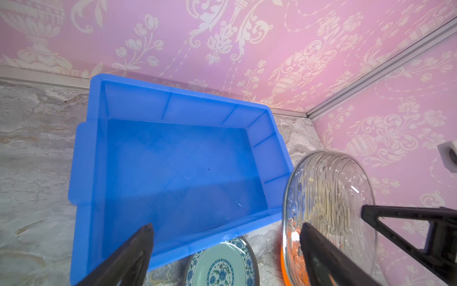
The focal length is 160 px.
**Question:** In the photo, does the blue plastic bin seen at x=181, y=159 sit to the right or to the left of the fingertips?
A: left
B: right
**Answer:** A

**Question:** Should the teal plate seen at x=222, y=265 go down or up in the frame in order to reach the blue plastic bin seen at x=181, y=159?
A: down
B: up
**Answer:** B

